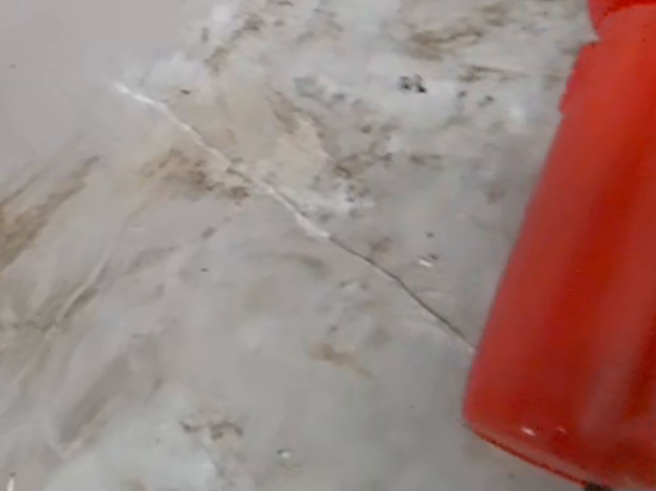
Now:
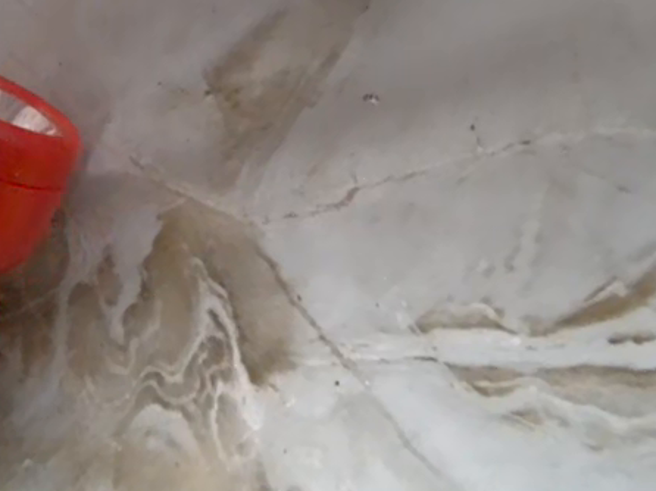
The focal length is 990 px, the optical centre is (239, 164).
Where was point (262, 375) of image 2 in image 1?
out of view
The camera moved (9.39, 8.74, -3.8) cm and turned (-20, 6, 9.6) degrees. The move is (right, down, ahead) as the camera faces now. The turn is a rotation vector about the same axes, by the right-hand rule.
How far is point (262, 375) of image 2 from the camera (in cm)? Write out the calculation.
In image 1: out of view, so can't triangulate
Depth ≈ 22.5 cm
